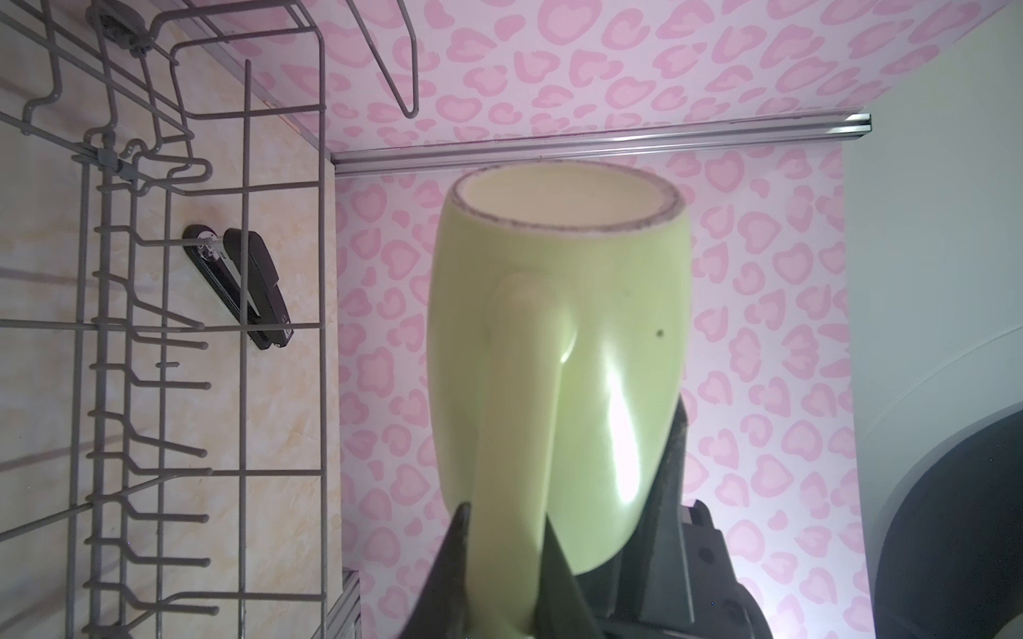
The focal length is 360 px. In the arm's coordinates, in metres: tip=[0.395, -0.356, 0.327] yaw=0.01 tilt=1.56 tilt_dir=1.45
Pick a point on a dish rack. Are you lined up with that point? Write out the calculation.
Dish rack: at (108, 156)
Where the gripper would land, going straight down: (494, 526)
Error right in the picture ≈ -0.065 m
Error up in the picture ≈ 0.220 m
Picture right, in the arm's axes = (cos(yaw), sin(yaw)) = (cos(0.01), sin(0.01)) = (1.000, 0.010)
Picture up, in the arm's axes = (-sin(yaw), cos(yaw)) = (-0.010, 1.000)
Move = error right * picture right + error up * picture up = -0.065 * (1.000, 0.010) + 0.220 * (-0.010, 1.000) = (-0.067, 0.219) m
Target = tip + move = (0.395, -0.356) + (-0.067, 0.219) = (0.328, -0.137) m
Length of the move = sqrt((-0.067)^2 + 0.219^2) = 0.229 m
Lined up (within 0.02 m)? 0.229 >= 0.02, so no
